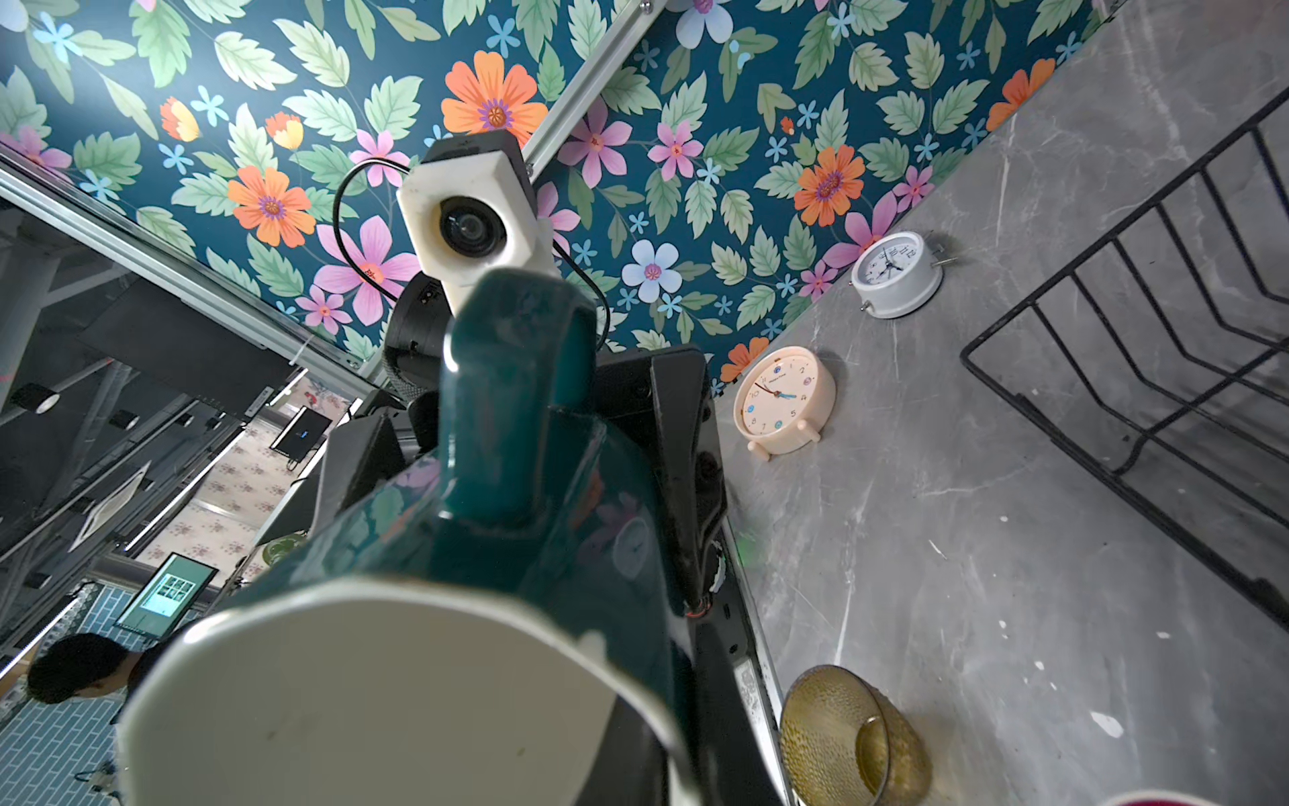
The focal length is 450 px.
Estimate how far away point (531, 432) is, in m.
0.07
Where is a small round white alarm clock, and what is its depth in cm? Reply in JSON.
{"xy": [897, 275], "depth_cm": 48.0}
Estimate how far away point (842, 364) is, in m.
0.54
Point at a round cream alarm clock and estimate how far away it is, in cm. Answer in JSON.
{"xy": [785, 395], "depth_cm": 53.6}
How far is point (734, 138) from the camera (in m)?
0.59
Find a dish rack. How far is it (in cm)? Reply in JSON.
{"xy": [1202, 345], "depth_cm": 30.5}
